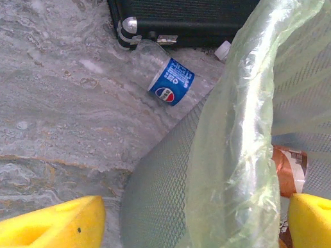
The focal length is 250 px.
- Move the jaws to point at the liner at (240,140): how far each way?
[A] right 0.4 in, down 1.5 in
[B] right 0.4 in, up 1.5 in
- B
- Please tell me the depth of the liner at (240,140) as seen from the camera.
[A] 5.0 in
[B] 2.6 in
[C] 9.7 in
[D] 18.7 in
- B
